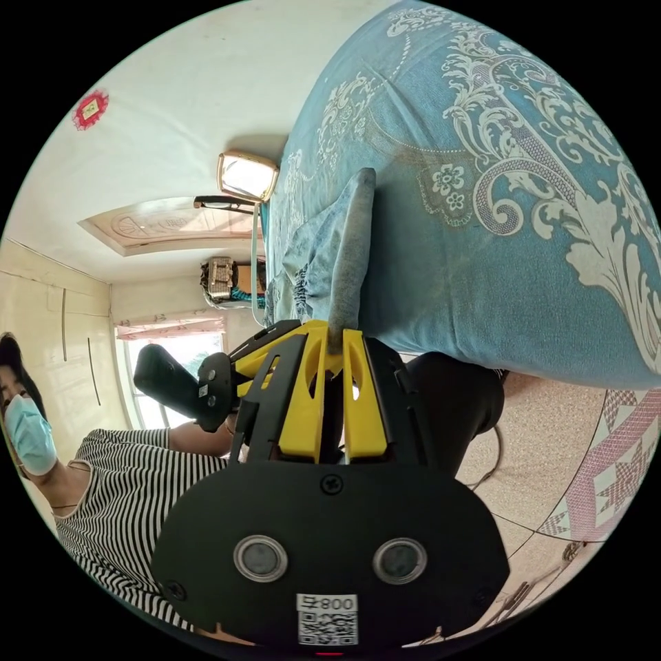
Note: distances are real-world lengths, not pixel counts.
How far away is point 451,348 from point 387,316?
0.294 ft

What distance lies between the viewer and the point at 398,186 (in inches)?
7.74

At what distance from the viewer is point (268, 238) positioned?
43.89 inches

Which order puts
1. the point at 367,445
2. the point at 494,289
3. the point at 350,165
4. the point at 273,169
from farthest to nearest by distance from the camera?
the point at 273,169, the point at 350,165, the point at 494,289, the point at 367,445

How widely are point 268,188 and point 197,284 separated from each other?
2.588 metres

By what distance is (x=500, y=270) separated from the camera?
0.112m

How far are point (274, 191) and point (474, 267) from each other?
127.3 cm

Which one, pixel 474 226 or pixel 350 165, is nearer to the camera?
pixel 474 226

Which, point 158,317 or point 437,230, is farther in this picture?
point 158,317

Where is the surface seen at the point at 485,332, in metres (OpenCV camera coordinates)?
(0.128, -0.002, 0.131)

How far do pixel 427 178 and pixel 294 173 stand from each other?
719 millimetres

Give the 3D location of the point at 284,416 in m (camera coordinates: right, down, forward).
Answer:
(-0.019, 0.031, 0.069)

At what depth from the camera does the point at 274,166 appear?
819 mm

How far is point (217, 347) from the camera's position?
3.105 meters

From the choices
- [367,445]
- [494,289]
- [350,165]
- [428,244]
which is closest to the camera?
[367,445]

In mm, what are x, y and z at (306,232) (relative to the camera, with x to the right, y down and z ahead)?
(-67, -264, 454)

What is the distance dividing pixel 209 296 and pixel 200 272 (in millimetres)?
715

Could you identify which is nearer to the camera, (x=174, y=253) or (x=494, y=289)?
(x=494, y=289)

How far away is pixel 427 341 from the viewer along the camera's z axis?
19.3cm

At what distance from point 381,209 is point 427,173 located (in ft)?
0.282

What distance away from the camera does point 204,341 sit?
302.5 cm

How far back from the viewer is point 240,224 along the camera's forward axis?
1727 mm

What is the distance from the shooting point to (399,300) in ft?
0.711
